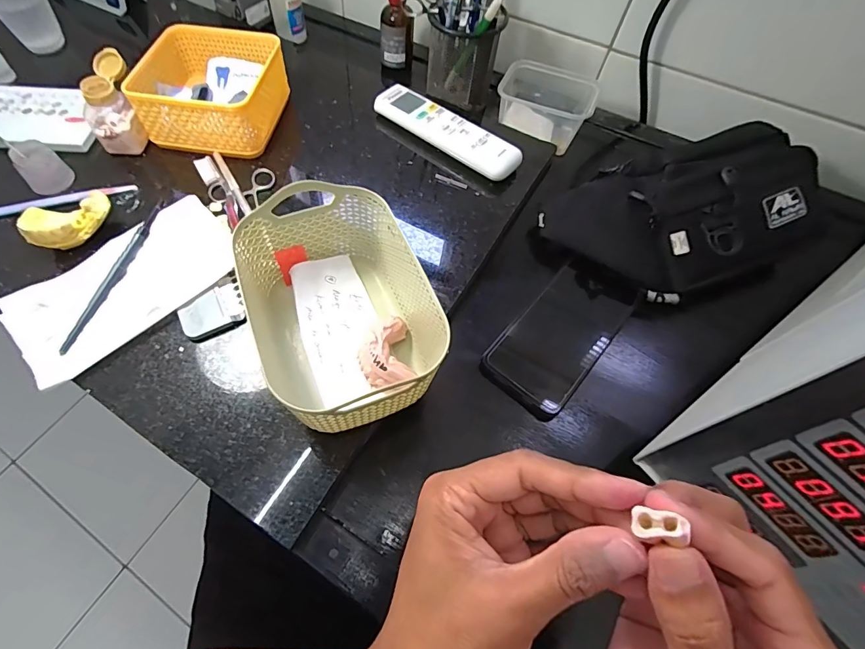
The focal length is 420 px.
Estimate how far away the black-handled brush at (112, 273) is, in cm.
37.9
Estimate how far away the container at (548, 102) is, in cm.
50.4
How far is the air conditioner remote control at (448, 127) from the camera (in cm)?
47.0
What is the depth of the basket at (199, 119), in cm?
46.8
